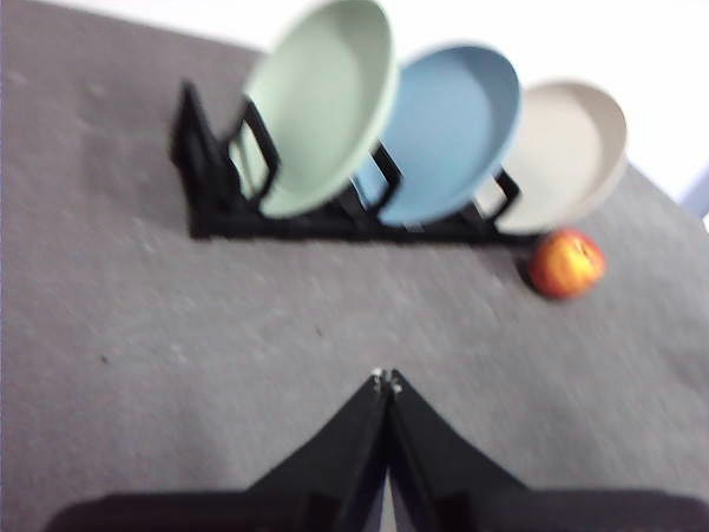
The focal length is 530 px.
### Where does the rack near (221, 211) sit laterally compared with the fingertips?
Left by 132 millimetres

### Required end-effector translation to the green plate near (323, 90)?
Left by 56 millimetres, up by 63 millimetres, forward by 396 millimetres

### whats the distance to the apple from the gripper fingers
450 millimetres

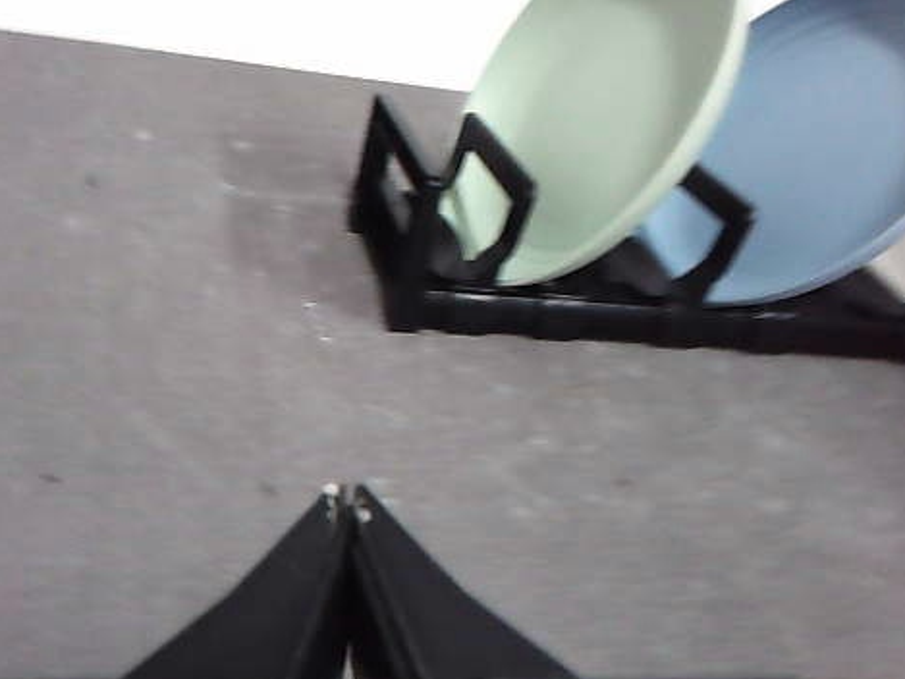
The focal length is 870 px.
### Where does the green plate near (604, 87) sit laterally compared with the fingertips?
Right by 135 millimetres

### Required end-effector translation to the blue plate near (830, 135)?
Right by 256 millimetres, up by 9 millimetres, forward by 360 millimetres

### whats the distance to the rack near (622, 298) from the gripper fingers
361 millimetres

